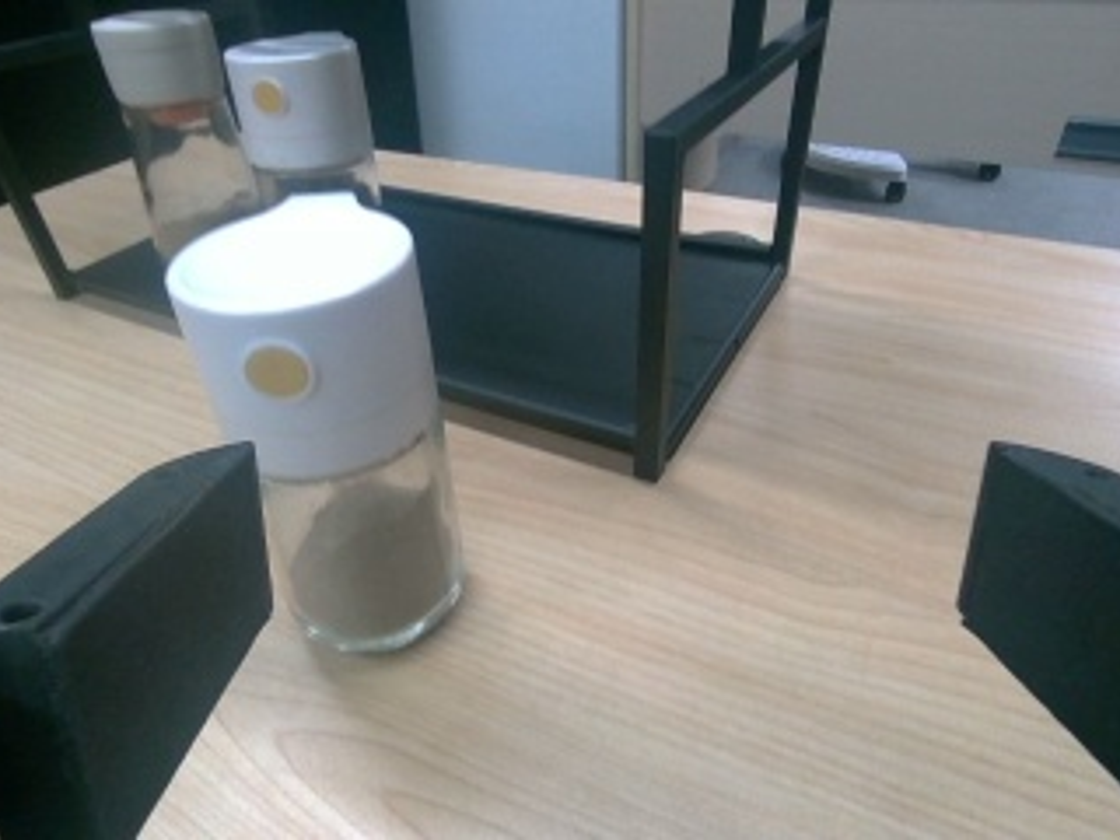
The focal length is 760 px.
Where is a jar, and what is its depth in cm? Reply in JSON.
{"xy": [334, 435], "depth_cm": 19.6}
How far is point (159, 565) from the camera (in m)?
0.072
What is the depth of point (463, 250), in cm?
49.6
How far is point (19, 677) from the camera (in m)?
0.058
